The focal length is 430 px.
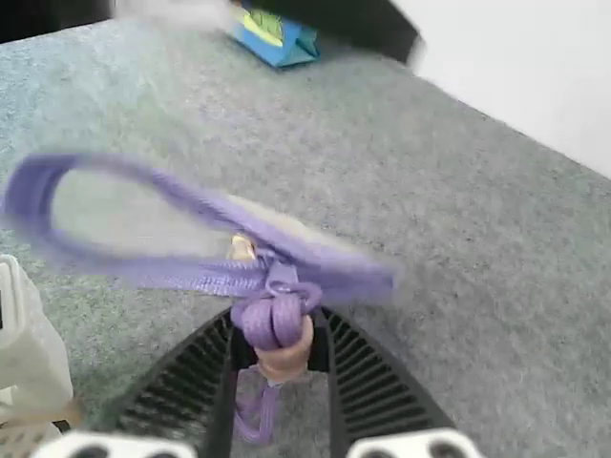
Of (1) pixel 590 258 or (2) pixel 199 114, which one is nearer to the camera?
(1) pixel 590 258

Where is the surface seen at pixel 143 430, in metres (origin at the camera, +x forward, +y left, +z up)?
(0.074, 0.030, -0.034)

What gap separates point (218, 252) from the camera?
338 millimetres

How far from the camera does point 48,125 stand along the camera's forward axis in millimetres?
424

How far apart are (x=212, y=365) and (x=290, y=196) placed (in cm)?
29.9

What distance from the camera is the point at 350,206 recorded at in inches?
15.24

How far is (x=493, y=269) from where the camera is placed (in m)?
0.352

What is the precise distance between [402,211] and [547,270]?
12.8 cm

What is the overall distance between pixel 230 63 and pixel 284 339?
50.5 cm

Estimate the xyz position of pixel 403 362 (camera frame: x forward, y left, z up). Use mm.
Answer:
(288, -58, -88)

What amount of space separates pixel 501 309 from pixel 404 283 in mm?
74

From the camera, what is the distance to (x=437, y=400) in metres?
0.273

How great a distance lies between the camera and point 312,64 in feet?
1.848

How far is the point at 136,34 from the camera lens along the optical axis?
1.883ft

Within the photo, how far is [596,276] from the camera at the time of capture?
357mm

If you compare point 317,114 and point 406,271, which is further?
point 317,114

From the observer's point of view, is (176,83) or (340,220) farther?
(176,83)

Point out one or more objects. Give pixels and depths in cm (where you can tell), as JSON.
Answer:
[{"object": "blue box", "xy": [272, 29], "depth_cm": 54.0}, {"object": "zipper band", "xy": [191, 258]}]
